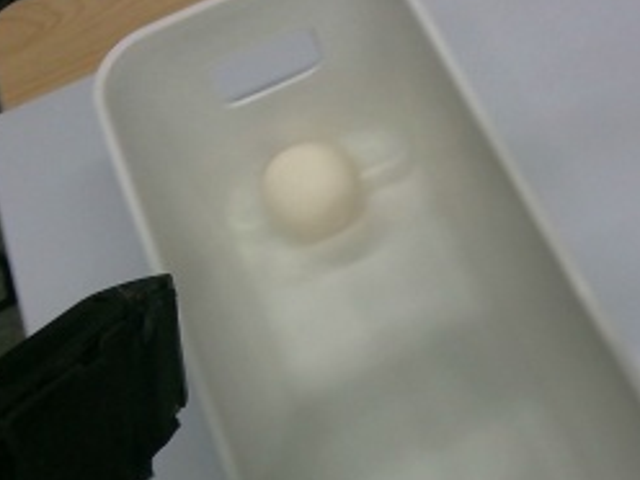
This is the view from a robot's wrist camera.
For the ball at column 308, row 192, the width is four centimetres.
